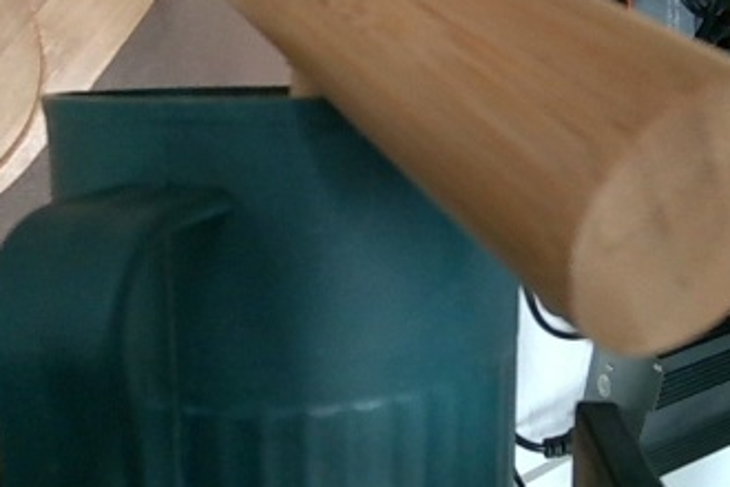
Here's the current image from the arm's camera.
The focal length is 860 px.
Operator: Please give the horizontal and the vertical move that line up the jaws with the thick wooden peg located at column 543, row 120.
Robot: right 2.3 centimetres, up 7.1 centimetres
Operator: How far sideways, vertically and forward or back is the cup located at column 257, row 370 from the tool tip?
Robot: left 0.3 centimetres, up 4.0 centimetres, back 6.4 centimetres
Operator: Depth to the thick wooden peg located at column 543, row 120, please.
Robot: 6.3 centimetres
